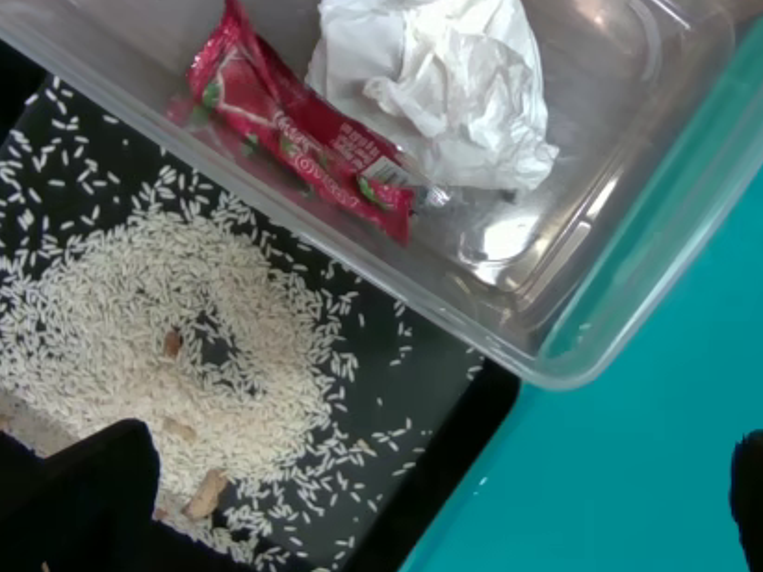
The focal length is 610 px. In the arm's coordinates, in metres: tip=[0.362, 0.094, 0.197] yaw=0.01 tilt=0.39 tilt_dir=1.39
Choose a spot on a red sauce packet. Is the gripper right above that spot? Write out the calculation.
Red sauce packet: at (245, 84)
Going straight down, the gripper lands at: (421, 324)
Error right in the picture ~ -0.071 m
Error up in the picture ~ 0.087 m
Picture right, in the arm's axes = (cos(yaw), sin(yaw)) = (cos(0.01), sin(0.01)) = (1.000, 0.010)
Picture up, in the arm's axes = (-sin(yaw), cos(yaw)) = (-0.010, 1.000)
Move = error right * picture right + error up * picture up = -0.071 * (1.000, 0.010) + 0.087 * (-0.010, 1.000) = (-0.072, 0.086) m
Goal = tip + move = (0.362, 0.094) + (-0.072, 0.086) = (0.290, 0.180) m
Length of the move = sqrt((-0.072)**2 + 0.086**2) = 0.112 m
Lined up (within 0.02 m)? 0.112 >= 0.02, so no
